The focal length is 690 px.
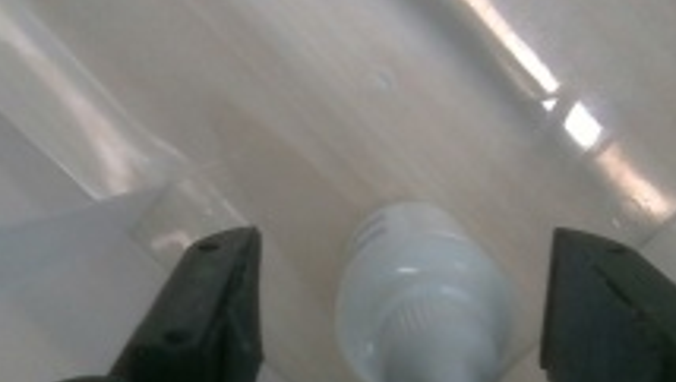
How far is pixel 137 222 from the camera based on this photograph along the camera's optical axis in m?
0.171

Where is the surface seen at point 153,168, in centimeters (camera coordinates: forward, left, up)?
(16.9, 4.5, 0.5)

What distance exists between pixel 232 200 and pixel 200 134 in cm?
1.8

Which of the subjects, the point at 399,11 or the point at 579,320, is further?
the point at 399,11

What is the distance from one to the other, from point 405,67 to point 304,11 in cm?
2.7

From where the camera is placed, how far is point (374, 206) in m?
0.168

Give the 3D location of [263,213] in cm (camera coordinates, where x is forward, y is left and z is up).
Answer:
(16.9, 1.8, -0.6)

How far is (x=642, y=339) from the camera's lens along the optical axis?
0.245 feet

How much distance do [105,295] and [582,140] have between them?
0.406 ft

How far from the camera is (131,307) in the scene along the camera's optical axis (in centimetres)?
17.4

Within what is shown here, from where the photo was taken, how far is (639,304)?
0.079 metres

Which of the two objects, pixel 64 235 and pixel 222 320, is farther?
pixel 64 235

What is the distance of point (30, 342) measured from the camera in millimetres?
176

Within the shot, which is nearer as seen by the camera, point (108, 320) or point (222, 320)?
point (222, 320)

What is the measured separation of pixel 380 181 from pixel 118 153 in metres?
0.064

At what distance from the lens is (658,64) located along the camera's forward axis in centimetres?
16.1

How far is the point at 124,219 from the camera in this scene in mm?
171

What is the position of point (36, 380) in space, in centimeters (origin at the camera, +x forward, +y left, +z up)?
(17.8, 7.9, -5.0)

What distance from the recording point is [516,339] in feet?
0.562

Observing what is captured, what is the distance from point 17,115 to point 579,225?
140 mm

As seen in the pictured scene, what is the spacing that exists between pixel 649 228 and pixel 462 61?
0.061 m
